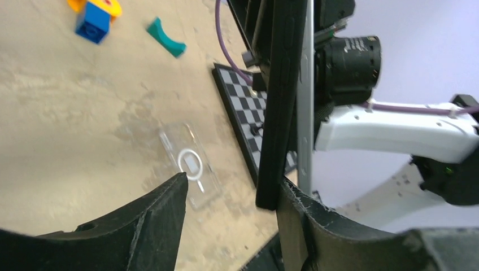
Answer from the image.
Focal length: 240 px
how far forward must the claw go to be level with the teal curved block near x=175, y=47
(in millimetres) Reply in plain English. Moving straight along its axis, the tool tip reaches the level of the teal curved block near x=175, y=47 after 373 millimetres.
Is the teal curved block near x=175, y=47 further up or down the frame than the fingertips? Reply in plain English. The teal curved block near x=175, y=47 is further up in the frame.
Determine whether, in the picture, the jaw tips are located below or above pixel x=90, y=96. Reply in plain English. The jaw tips appear below pixel x=90, y=96 in the picture.
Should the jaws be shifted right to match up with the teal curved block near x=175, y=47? No
